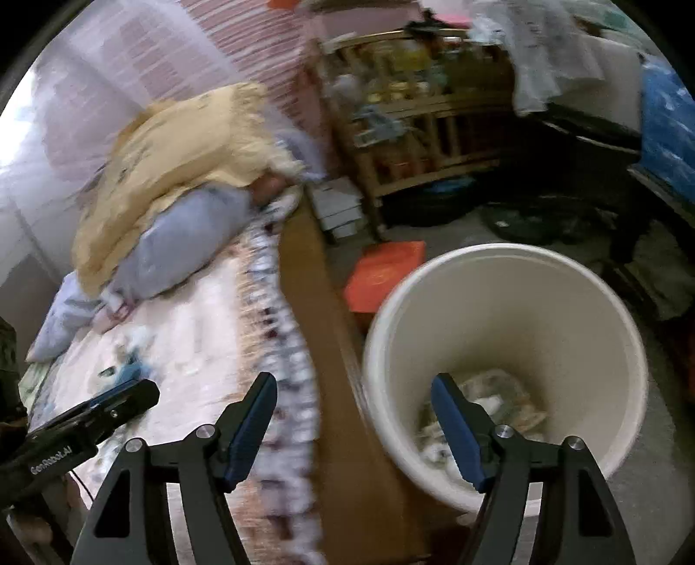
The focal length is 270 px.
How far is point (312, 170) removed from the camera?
0.68m

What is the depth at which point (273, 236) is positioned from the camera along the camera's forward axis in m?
0.42

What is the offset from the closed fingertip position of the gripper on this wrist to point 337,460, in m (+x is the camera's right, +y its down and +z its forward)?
(-0.010, 0.075, 0.045)

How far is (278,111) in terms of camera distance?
0.71 meters

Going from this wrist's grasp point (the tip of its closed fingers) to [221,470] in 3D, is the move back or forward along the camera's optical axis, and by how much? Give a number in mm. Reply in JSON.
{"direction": "back", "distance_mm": 72}

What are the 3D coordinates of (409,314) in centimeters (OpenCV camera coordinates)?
(6.0, 0.6, 26.1)

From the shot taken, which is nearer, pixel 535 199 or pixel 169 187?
pixel 169 187

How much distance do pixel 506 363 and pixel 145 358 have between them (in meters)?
0.58

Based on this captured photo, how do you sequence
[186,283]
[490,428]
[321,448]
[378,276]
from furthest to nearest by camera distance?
[378,276] > [186,283] > [321,448] > [490,428]

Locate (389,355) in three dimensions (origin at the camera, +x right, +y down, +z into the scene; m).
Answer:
(0.035, 0.040, 0.227)

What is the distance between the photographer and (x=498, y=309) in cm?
30.6

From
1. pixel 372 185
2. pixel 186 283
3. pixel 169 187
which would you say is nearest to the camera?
pixel 169 187

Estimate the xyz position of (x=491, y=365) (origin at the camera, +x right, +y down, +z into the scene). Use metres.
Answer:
(0.213, 0.086, 0.357)

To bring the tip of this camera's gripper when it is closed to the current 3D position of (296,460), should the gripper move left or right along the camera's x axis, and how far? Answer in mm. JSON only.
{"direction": "left", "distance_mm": 39}

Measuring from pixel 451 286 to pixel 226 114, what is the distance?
0.51 metres

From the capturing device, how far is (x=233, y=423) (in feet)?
0.25

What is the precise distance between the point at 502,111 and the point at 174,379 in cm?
130.0

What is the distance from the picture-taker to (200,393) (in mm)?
252

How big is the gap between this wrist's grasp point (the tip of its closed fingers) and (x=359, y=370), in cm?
9.9

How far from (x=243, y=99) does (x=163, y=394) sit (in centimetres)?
62.8

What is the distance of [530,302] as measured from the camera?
0.916ft

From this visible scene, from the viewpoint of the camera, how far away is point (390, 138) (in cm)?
76.5

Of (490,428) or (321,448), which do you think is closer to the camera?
(490,428)

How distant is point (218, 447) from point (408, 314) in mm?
220

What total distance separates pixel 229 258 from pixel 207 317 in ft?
0.38

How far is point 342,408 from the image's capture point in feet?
0.67
